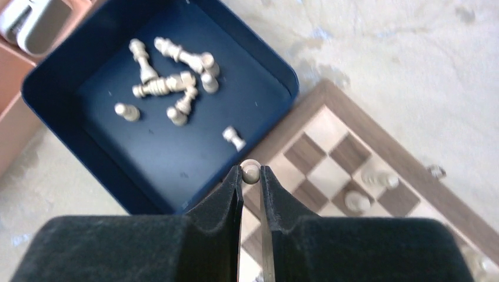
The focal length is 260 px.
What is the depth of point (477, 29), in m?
0.276
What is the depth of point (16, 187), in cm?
27.1
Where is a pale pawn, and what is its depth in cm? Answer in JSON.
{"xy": [358, 202], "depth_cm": 23.6}
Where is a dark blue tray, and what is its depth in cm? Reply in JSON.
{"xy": [156, 161], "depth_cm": 26.8}
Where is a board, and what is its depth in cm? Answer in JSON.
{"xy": [328, 144], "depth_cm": 24.3}
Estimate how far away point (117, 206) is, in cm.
26.6
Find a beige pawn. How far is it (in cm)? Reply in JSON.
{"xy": [127, 111], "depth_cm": 25.3}
